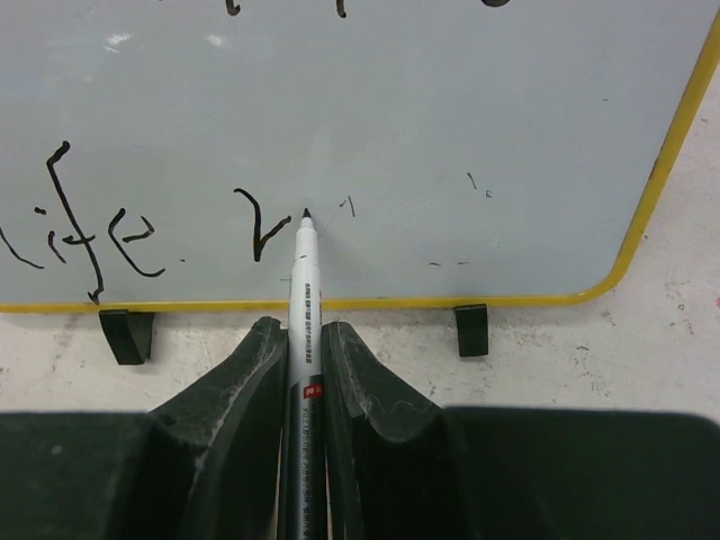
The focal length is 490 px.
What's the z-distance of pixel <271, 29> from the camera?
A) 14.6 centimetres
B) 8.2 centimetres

A)

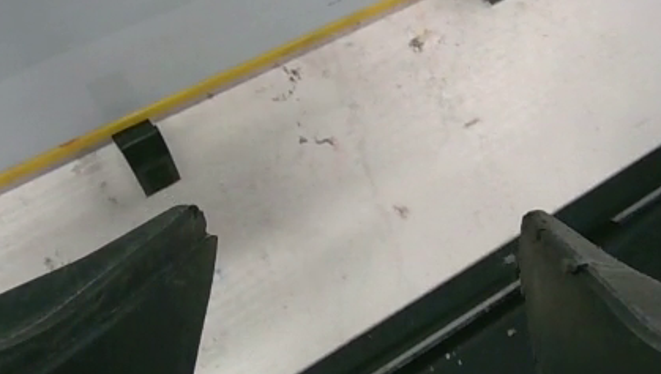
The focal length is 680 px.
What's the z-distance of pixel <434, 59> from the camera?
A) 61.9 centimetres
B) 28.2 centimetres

B)

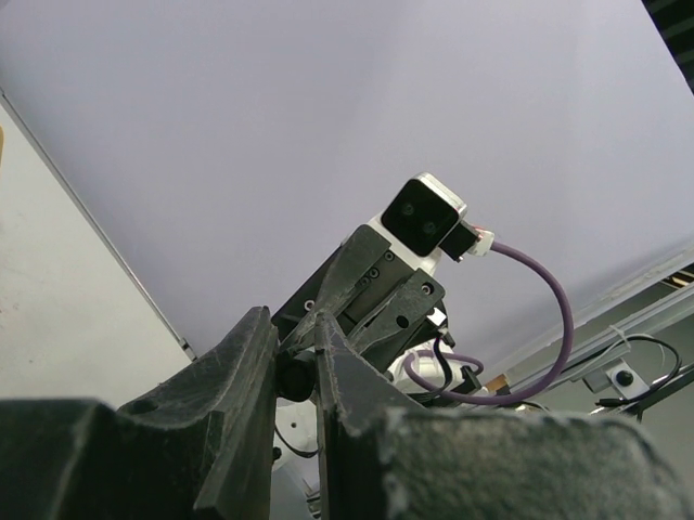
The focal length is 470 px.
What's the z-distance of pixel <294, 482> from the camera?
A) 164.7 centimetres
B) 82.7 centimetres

B)

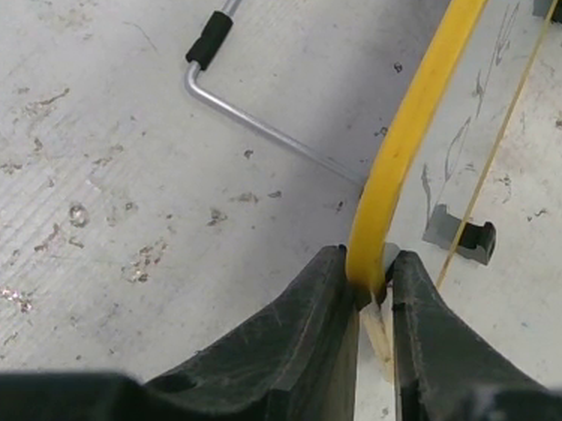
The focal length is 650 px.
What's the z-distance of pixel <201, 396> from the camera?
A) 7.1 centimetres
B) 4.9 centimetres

A)

